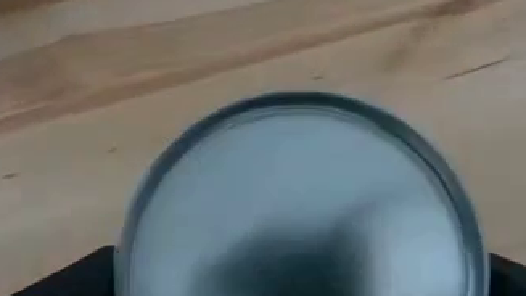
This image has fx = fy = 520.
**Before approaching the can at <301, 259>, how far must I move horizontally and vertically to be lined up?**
Approximately 0.2 centimetres left and 1.0 centimetres up.

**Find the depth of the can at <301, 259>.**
Its depth is about 9.6 centimetres.

